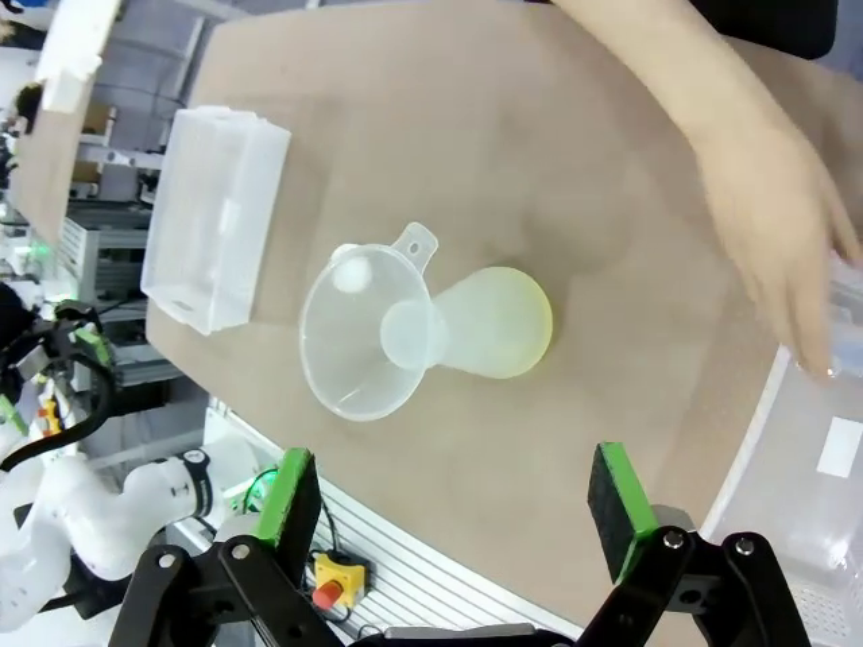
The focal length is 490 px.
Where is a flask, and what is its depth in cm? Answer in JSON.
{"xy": [496, 322], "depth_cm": 37.9}
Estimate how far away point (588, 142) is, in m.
0.41
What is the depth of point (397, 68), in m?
0.50
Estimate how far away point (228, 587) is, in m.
0.08
